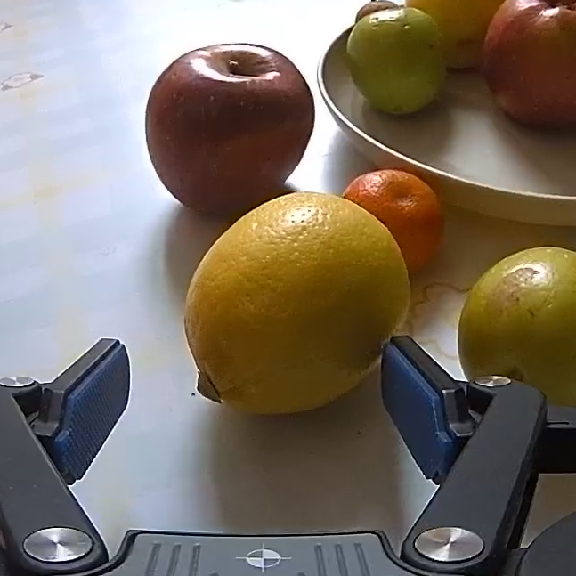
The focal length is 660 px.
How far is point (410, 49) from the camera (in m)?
0.279
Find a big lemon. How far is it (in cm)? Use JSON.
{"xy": [297, 303], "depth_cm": 13.3}
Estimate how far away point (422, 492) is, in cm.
15.6
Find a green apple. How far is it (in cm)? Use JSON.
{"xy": [395, 60], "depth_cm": 28.0}
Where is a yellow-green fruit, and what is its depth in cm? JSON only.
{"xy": [542, 325], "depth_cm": 14.8}
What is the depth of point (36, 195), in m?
0.284
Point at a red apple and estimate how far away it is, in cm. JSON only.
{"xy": [231, 129], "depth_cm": 22.7}
